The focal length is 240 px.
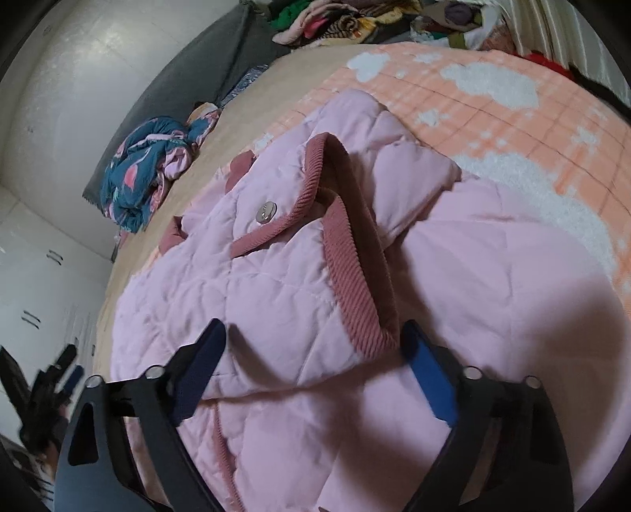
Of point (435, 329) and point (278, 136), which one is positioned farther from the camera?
point (278, 136)

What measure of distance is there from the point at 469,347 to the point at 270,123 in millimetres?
560

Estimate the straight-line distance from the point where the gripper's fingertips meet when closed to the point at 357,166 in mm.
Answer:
105

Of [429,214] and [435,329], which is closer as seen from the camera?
[435,329]

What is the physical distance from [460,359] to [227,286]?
12.6cm

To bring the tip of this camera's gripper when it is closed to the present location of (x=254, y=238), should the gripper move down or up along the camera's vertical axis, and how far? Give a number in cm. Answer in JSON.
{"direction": "up", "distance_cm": 4.8}

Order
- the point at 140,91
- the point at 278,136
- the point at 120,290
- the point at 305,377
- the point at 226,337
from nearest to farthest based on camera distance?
the point at 305,377 → the point at 226,337 → the point at 278,136 → the point at 120,290 → the point at 140,91

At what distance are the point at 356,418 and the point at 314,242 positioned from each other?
0.090 metres

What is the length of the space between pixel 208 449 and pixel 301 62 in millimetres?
1119

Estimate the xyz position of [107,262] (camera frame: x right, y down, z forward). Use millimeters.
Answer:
(-2449, 53, 2100)

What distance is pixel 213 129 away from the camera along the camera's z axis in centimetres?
97.6

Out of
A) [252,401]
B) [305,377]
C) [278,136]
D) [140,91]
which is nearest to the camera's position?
[305,377]

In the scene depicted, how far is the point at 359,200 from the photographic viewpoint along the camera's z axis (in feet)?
0.419

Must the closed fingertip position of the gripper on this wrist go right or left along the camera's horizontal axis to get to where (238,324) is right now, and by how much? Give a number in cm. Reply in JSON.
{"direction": "left", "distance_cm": 3.9}

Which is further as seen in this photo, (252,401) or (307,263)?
(252,401)

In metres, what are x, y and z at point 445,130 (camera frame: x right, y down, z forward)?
(0.128, -0.125, 0.187)

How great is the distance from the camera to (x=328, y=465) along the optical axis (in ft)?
0.306

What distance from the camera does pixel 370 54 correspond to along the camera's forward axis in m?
0.387

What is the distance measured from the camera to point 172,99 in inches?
49.98

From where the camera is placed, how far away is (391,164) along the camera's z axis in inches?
5.53

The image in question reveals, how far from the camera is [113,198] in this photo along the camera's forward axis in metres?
1.076

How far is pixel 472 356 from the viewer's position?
0.083m

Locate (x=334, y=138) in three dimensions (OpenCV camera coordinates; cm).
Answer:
(1.3, -7.4, 13.6)

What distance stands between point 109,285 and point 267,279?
169.1 centimetres

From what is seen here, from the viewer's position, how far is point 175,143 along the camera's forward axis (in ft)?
2.722

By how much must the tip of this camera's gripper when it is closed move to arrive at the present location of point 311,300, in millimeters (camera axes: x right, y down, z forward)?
(-2, -20, -33)
